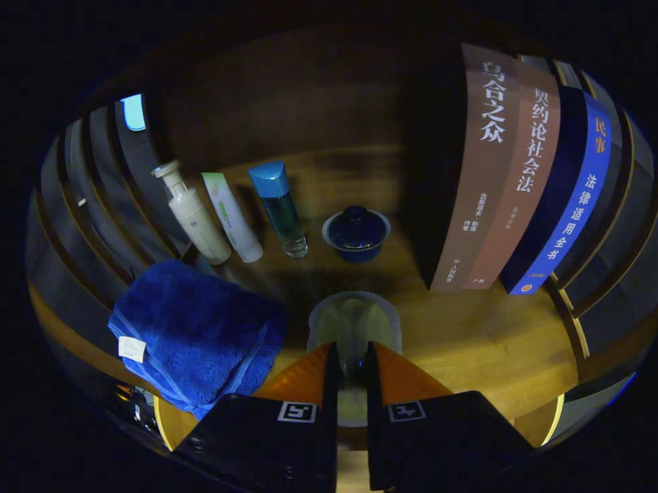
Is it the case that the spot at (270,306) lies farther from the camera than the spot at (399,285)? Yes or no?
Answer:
No
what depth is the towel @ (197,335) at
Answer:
15.1 centimetres
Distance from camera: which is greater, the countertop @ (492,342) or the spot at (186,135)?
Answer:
The spot at (186,135)
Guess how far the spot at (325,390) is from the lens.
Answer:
7.8 centimetres
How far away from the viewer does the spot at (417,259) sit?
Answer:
25.5 centimetres
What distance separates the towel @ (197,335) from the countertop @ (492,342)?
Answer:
26.9 centimetres
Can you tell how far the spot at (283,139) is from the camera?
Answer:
26.2 centimetres
